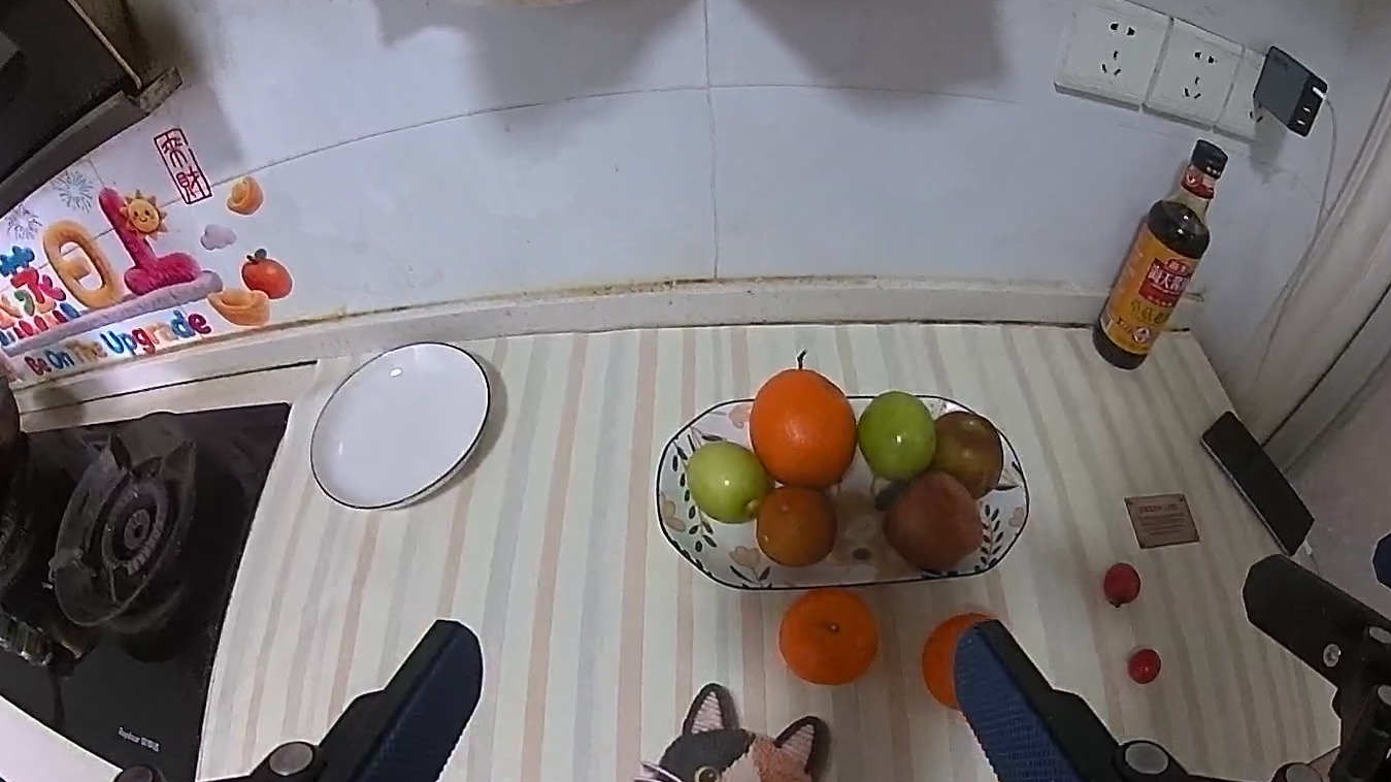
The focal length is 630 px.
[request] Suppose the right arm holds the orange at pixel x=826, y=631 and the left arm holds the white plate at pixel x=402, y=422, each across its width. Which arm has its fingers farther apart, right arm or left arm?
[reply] Left arm
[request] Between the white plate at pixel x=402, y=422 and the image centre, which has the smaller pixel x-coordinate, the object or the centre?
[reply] The object
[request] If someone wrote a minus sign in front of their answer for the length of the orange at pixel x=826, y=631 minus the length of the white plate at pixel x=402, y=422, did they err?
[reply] No
